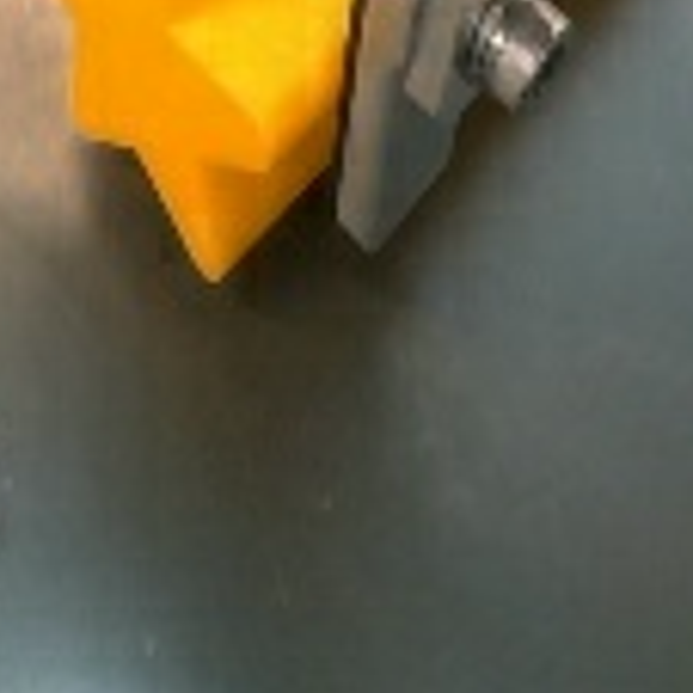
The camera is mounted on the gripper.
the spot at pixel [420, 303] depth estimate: 15.4 centimetres
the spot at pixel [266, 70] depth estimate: 12.7 centimetres
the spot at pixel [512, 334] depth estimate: 15.4 centimetres
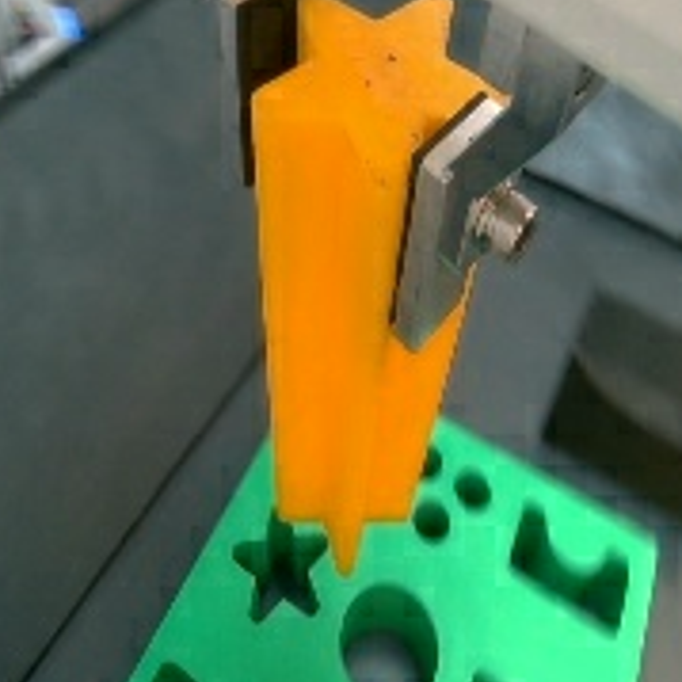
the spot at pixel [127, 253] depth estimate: 41.1 centimetres
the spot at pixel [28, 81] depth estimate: 38.9 centimetres
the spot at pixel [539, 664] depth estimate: 32.0 centimetres
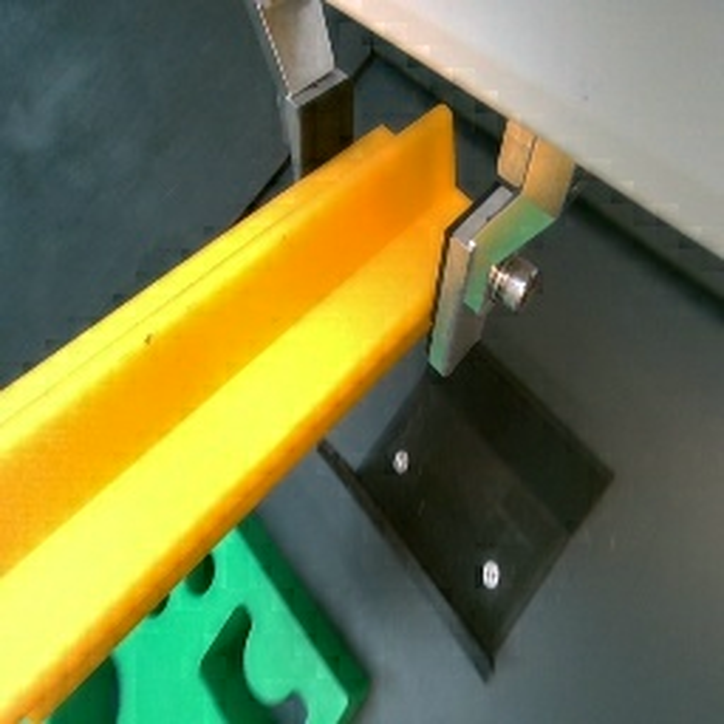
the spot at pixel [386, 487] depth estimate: 29.8 centimetres
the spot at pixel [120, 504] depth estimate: 10.3 centimetres
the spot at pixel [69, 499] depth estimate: 10.0 centimetres
